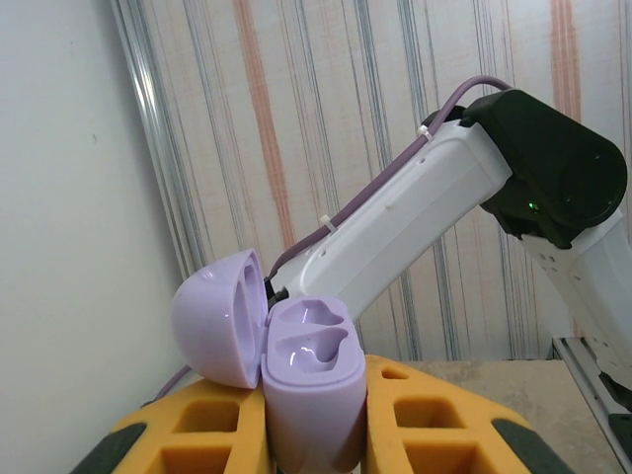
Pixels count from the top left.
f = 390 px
For pixel (191,175) versus pixel (484,186), the deeper object is pixel (191,175).
Pixel (351,253) has a depth from the camera of 26.0 cm.
Relative to the camera, pixel (64,363) sits at a depth of 66.7 cm.
Pixel (23,174) and pixel (220,310) sit about 73.8 cm from each other.
Measured from the camera, the closer of pixel (23,174) and pixel (232,331) is pixel (232,331).
The z-distance from the camera to pixel (220,310) is 7.0 cm.
